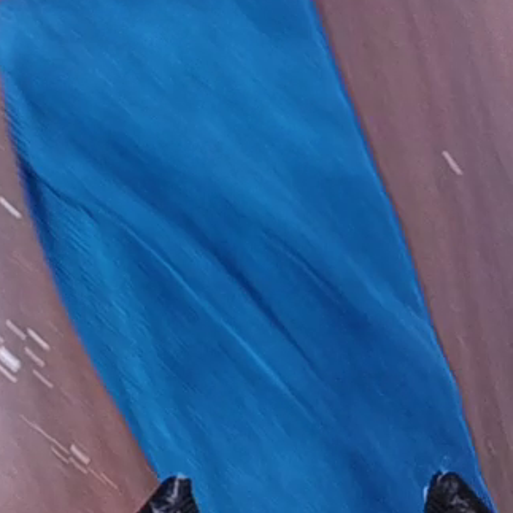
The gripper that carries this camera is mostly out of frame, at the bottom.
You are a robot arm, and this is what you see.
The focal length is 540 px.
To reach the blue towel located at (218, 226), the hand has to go left.
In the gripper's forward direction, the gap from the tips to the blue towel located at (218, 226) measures 13.3 centimeters.
